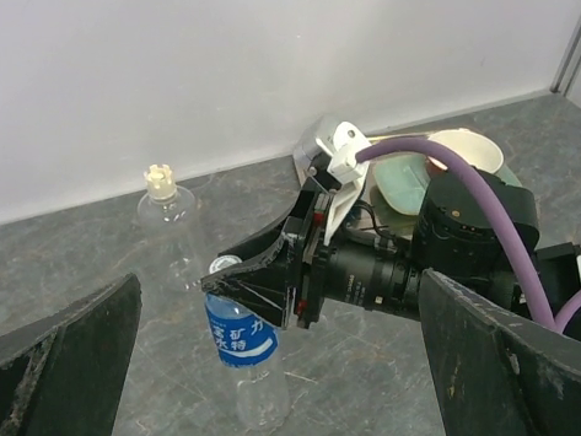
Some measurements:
Is the width of the blue label near (246, 340) greater than 10 centimetres? Write 1 for yes and 0 for no.

0

If the robot picked up the white bottle cap near (161, 187) and carried it over to the blue label near (246, 340), would it move up or down in the image?

down

